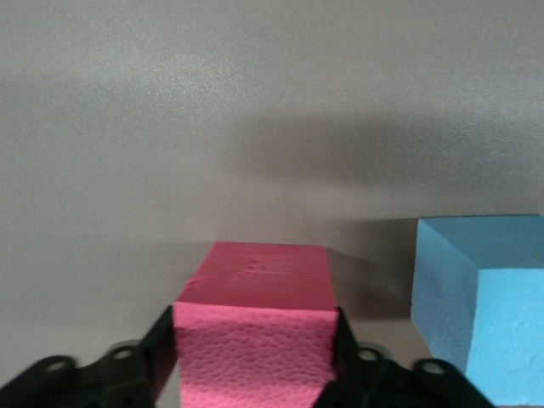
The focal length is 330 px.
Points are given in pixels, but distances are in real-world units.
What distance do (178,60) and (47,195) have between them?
10.3 centimetres

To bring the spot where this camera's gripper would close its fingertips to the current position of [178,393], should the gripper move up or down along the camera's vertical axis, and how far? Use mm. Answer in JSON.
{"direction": "down", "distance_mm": 56}

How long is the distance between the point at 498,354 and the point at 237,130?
5.65 inches

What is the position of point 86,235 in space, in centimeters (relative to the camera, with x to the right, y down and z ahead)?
(-10.5, 1.5, 18.2)

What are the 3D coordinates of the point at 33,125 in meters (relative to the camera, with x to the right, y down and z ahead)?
(-0.124, -0.042, 0.167)

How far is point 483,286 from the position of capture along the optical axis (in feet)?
0.378

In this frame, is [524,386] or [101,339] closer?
[524,386]

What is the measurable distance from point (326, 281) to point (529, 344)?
76mm

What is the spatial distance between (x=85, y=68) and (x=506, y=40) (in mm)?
196

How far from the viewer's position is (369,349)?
0.113m

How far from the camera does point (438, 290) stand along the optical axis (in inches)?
5.89

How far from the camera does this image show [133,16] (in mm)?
151

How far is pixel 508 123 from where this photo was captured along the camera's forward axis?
15.6cm

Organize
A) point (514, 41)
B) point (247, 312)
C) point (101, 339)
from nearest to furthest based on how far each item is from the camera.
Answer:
point (247, 312) < point (514, 41) < point (101, 339)

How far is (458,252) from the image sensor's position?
0.428ft

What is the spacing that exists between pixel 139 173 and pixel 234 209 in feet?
0.172

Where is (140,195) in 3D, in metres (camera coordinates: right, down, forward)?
(-0.071, -0.007, 0.174)

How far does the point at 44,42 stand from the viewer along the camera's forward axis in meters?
0.156

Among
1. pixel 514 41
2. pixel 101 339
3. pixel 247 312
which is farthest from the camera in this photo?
pixel 101 339

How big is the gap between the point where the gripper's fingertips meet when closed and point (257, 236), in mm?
48

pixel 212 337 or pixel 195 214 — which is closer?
pixel 212 337

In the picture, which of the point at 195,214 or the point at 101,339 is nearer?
the point at 195,214

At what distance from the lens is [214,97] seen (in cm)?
15.9

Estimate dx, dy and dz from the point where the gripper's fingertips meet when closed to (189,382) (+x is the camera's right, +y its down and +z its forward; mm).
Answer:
(-23, 6, -37)

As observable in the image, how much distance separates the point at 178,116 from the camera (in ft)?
0.533

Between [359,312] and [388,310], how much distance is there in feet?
0.053

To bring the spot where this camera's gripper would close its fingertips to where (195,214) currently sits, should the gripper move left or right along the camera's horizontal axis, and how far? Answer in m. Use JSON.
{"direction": "left", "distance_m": 0.032}
